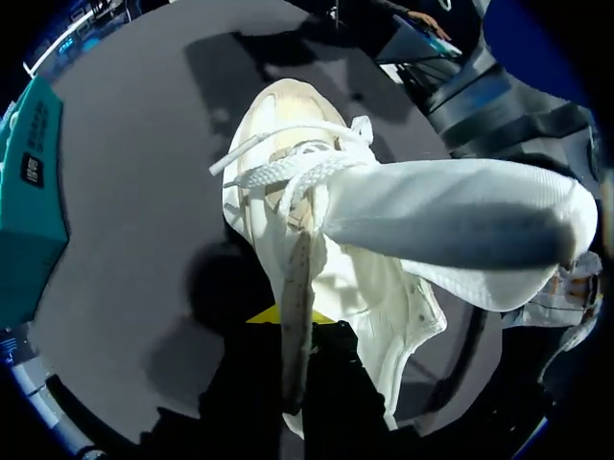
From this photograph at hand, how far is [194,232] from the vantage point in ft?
0.612

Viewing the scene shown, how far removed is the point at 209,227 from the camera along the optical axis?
19.1cm

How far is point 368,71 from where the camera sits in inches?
10.83

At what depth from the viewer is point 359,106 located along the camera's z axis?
0.254 m

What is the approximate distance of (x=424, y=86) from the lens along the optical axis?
1.990 ft

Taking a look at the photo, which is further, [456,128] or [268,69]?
[456,128]

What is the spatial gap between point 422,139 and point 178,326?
44.1 centimetres

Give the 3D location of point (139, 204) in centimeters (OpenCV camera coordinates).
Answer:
(-17.9, -2.8, 17.3)

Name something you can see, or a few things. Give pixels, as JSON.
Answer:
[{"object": "shoe", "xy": [287, 104]}, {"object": "tongue", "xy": [295, 287]}]

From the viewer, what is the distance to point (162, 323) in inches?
6.54

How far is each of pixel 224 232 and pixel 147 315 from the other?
5.32 inches

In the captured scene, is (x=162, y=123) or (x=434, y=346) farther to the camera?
(x=434, y=346)

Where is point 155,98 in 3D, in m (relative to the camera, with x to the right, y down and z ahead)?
(-0.203, -0.184, 0.184)

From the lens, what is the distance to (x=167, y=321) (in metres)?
0.168

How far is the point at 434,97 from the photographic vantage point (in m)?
0.513

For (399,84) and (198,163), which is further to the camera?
(399,84)

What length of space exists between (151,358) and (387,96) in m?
0.520

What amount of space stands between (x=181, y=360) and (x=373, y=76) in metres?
0.518
